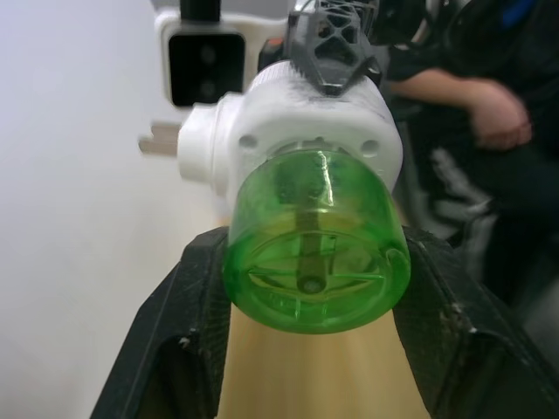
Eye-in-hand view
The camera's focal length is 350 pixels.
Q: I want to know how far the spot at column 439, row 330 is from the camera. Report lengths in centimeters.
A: About 6.4cm from the camera.
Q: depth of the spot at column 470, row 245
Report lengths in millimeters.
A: It's roughly 899mm from the lens.
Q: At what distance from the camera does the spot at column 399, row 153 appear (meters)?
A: I'd estimate 0.094m.
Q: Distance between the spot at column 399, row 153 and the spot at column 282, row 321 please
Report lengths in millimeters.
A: Looks like 54mm.
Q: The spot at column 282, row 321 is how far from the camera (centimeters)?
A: I'd estimate 8.1cm.
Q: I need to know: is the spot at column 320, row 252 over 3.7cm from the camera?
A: Yes
